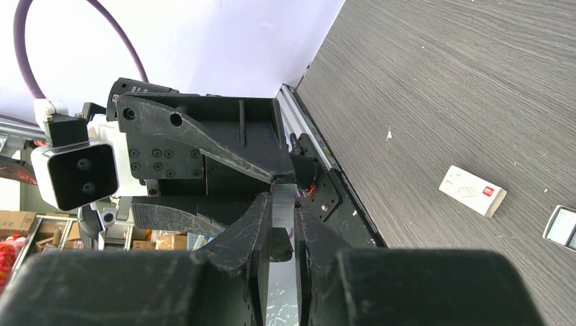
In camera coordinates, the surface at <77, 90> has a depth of 0.658 m.
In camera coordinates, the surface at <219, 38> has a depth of 0.653 m.
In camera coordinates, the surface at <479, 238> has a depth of 0.293 m.
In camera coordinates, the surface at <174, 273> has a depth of 0.032 m.
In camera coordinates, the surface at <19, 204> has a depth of 3.136 m.
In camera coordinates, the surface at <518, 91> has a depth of 0.287 m.
